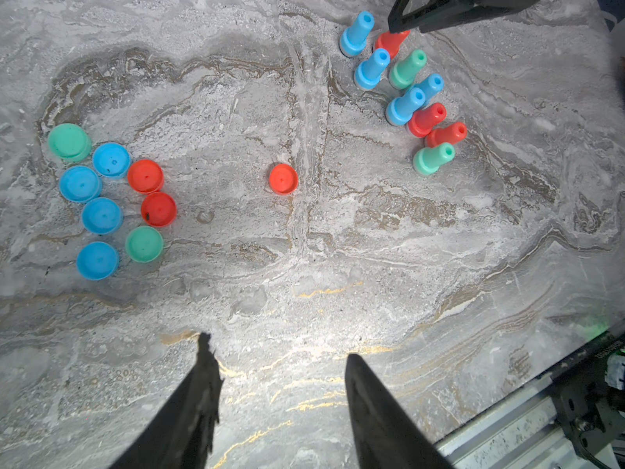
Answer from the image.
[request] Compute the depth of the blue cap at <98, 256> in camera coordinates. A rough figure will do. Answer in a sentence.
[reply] It's 20 cm away.
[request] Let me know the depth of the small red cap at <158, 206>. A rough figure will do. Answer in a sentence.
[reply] The camera is 21 cm from the small red cap at <158, 206>.
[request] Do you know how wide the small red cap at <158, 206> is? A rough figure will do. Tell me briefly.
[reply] Looks like 3 cm.
